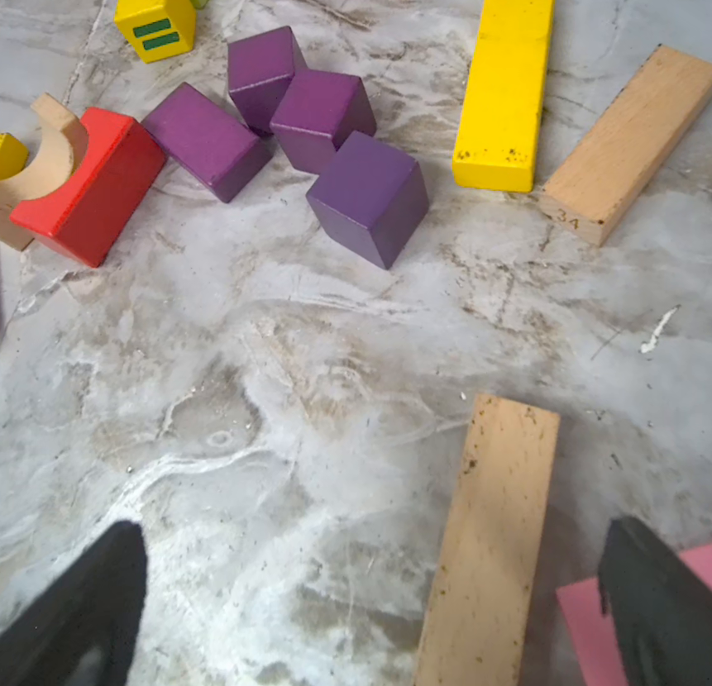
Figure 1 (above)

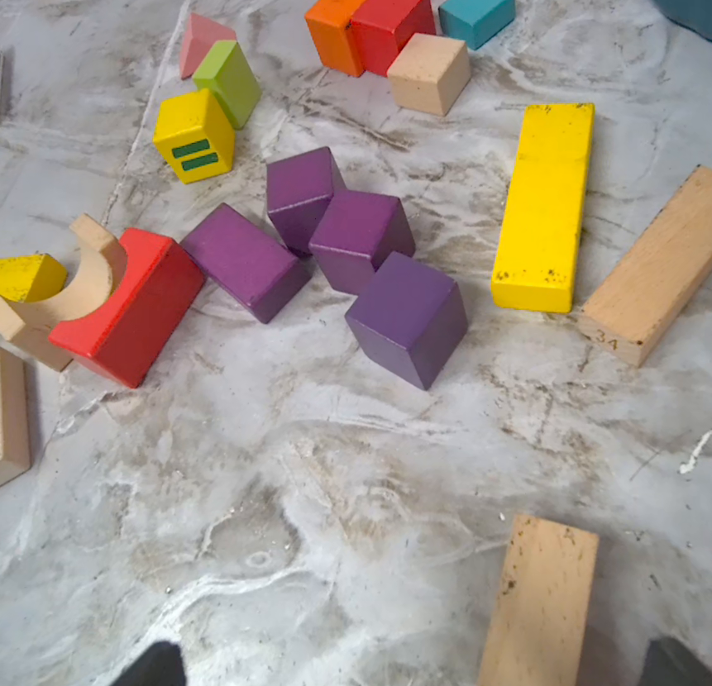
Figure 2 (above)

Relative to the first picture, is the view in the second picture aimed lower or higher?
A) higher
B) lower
A
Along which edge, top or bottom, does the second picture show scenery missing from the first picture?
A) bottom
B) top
B
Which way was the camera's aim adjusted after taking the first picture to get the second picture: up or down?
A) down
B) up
B
